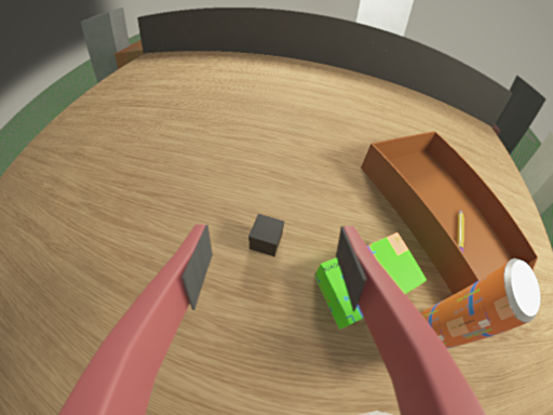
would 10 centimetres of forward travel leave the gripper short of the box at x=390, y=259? No.
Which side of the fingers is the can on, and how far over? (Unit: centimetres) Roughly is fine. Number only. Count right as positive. 16
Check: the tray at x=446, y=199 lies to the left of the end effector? No.
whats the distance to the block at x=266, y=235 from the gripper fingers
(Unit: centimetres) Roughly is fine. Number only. 12
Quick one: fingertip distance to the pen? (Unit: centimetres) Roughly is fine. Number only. 32
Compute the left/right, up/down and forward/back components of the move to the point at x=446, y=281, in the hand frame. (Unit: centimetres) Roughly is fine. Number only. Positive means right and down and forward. (22, 12, 7)
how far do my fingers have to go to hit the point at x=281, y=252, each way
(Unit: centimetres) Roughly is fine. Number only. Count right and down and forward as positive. (1, 9, 11)
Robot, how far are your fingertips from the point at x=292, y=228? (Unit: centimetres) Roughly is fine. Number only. 16
